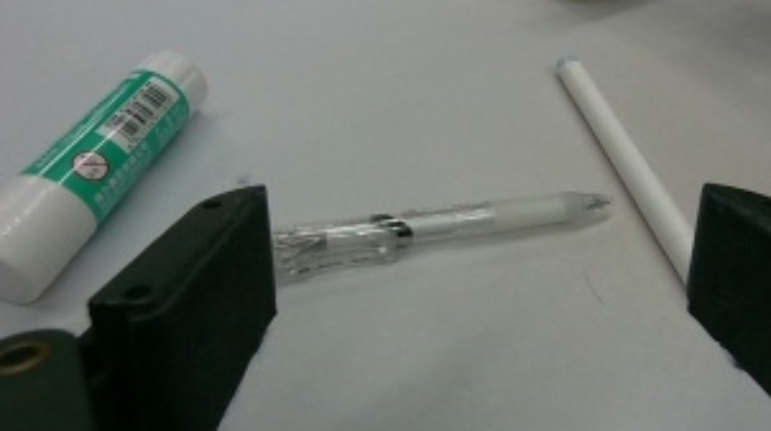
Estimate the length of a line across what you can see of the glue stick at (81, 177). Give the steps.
Physical size ≈ 2.4 cm
Opposite edges: (52, 147), (110, 207)
Apparent size = √((110 - 52)² + (207 - 147)²) = 83 px
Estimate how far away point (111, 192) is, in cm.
16.8
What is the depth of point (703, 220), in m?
0.09
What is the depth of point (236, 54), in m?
0.25
